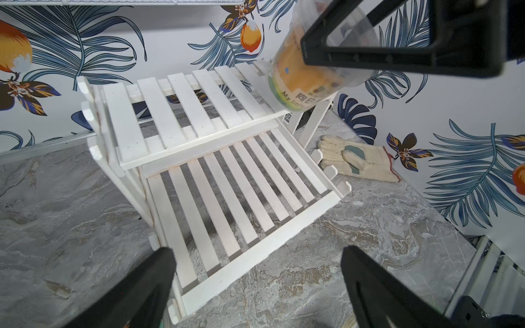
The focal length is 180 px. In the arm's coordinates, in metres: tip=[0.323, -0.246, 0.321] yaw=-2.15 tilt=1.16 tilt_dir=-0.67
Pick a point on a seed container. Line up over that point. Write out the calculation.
Seed container: pixel (301, 82)
Where the gripper would land: (227, 298)
Gap right in the image ≈ 0.035 m
Gap up in the image ≈ 0.127 m
Image right, in the arm's axes = (cos(yaw), sin(yaw)) = (cos(-2.15), sin(-2.15)) = (-0.547, -0.837)
Image up, in the arm's axes = (-sin(yaw), cos(yaw)) = (0.837, -0.547)
Move = gap right * image right + gap up * image up = 0.035 * (-0.547, -0.837) + 0.127 * (0.837, -0.547) = (0.087, -0.099) m
New position = tip + move = (0.323, -0.246) + (0.087, -0.099) = (0.410, -0.345) m
Length of the move = sqrt(0.087^2 + (-0.099)^2) = 0.132 m
Lined up to begin with (within 0.02 m)? 0.132 >= 0.02, so no
